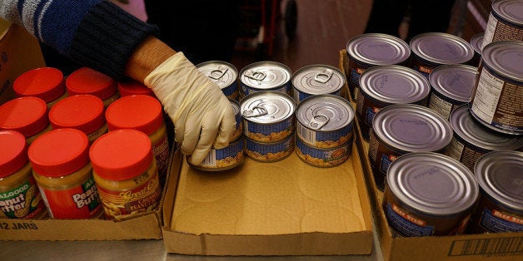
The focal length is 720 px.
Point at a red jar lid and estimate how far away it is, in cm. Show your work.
Pixel: (121, 155)
Edge pixels: (91, 161), (151, 148)
Apparent size = √((151 - 91)² + (161 - 148)²) = 61 px
Real size ≈ 7.4 cm
Distance from the camera = focal length · real size / apparent size = 720 · 7.4 / 61 = 87.3 cm
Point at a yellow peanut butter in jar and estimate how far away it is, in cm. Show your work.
Pixel: (65, 174)
Edge pixels: (51, 130), (79, 219)
Apparent size = √((79 - 51)² + (219 - 130)²) = 93 px
Real size ≈ 11.2 cm
Distance from the camera = focal length · real size / apparent size = 720 · 11.2 / 93 = 86.7 cm
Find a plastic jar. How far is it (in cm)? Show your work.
Pixel: (125, 174)
Edge pixels: (117, 130), (133, 216)
Apparent size = √((133 - 117)² + (216 - 130)²) = 87 px
Real size ≈ 10.6 cm
Distance from the camera = focal length · real size / apparent size = 720 · 10.6 / 87 = 87.7 cm
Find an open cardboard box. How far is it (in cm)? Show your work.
Pixel: (268, 209)
Edge pixels: (163, 211), (370, 208)
Apparent size = √((370 - 163)² + (211 - 208)²) = 207 px
Real size ≈ 27.4 cm
Distance from the camera = focal length · real size / apparent size = 720 · 27.4 / 207 = 95.3 cm
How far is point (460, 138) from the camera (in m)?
0.917
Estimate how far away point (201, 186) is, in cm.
99.5
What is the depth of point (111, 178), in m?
0.842
